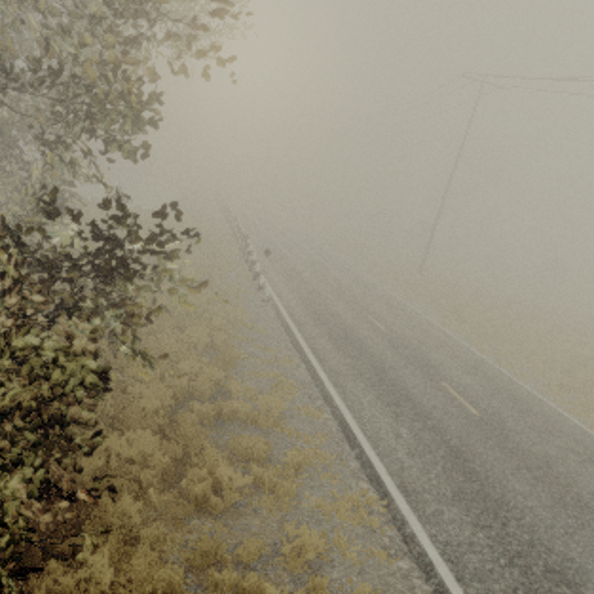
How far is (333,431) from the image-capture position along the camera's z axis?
40.3ft

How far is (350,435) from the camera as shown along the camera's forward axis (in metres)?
12.1

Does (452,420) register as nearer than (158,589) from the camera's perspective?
No

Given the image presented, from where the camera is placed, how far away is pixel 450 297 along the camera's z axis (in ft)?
113

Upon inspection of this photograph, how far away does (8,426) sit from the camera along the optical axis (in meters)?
5.28

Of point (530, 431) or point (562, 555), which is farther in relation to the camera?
point (530, 431)

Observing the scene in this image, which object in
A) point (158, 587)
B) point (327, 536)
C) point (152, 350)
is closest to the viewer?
point (158, 587)

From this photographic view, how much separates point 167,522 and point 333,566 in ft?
7.64

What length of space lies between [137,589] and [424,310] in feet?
84.0

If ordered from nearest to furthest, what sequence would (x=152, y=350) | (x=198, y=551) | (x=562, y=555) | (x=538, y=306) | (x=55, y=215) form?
(x=198, y=551), (x=55, y=215), (x=562, y=555), (x=152, y=350), (x=538, y=306)

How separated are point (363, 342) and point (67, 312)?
12.9m

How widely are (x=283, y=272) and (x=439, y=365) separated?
41.2 ft

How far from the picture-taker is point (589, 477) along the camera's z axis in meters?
12.5

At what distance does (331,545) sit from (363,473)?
266 cm

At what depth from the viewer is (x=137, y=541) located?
7.37 metres

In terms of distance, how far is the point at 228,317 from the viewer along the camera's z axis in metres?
19.6

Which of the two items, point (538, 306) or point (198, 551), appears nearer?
point (198, 551)

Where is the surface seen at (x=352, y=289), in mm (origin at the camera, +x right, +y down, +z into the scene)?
(2506, -118, 29453)

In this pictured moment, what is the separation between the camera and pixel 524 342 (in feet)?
87.6

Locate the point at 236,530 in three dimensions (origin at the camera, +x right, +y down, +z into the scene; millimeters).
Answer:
(-841, 3242, 7929)
